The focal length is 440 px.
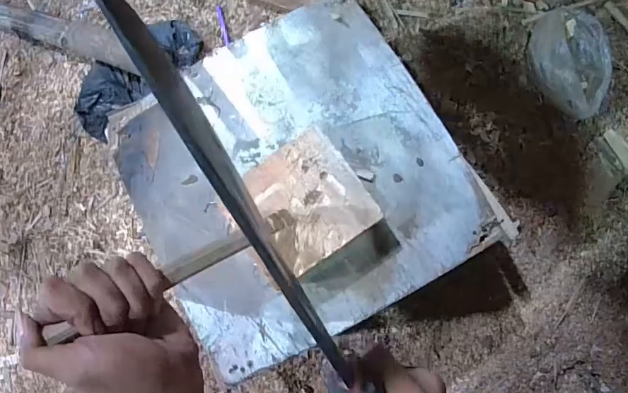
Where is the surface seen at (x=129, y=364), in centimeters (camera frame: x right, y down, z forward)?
(-10.0, 8.9, 20.7)

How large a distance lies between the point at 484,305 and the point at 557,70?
341 millimetres

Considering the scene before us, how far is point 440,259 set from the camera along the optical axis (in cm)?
39.8

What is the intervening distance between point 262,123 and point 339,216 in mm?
129

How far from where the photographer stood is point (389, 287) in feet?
1.306

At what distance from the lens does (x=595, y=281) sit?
20.87 inches

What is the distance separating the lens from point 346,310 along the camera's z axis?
39.6 cm

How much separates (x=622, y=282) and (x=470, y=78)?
378mm

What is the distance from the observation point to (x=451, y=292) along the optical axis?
1.842ft

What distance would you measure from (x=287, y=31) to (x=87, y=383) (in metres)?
0.384

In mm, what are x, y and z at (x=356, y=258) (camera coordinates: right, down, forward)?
(40, 57, 401)

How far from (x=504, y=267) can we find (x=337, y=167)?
1.065 feet

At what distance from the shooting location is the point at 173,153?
1.404ft

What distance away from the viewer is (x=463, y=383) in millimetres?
543

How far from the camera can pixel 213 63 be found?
445 mm

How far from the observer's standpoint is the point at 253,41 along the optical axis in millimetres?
446

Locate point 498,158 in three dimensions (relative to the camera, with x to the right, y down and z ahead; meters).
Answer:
(0.257, -0.059, 0.570)
